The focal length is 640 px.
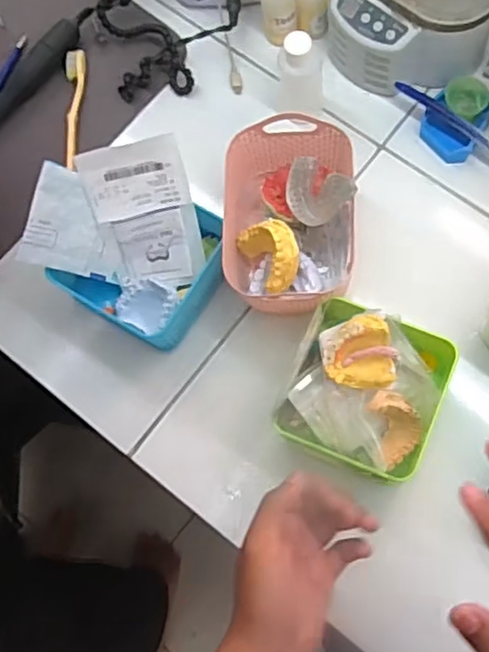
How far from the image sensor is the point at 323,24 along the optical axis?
67.2cm

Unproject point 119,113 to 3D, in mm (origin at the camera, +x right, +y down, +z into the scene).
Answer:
(-131, -226, 699)

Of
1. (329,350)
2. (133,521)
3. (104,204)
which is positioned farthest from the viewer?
(133,521)

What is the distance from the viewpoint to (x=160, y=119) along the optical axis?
69.6 centimetres

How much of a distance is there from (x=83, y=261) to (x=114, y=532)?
3.891 feet

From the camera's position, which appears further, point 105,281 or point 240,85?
point 240,85

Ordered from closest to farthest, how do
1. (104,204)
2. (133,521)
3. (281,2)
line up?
(104,204) < (281,2) < (133,521)

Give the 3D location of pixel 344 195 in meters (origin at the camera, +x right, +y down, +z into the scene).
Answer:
(0.090, -0.116, 0.564)

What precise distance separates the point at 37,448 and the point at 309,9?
101.8 cm

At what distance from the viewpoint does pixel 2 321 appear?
2.171ft

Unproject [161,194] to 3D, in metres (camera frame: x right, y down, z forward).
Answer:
(-0.074, -0.120, 0.595)

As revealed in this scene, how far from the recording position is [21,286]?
66.2 cm

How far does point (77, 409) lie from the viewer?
0.63 m

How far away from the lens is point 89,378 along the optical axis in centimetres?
63.7

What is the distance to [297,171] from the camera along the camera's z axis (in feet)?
1.92

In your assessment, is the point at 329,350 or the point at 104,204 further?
the point at 104,204

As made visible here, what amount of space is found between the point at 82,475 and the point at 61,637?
545mm

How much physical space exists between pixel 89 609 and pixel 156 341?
2.248ft

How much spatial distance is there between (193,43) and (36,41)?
17.1 cm

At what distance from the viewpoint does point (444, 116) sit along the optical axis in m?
0.62

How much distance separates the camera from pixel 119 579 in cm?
111.3

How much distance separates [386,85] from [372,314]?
0.869ft

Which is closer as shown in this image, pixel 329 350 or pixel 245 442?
pixel 329 350
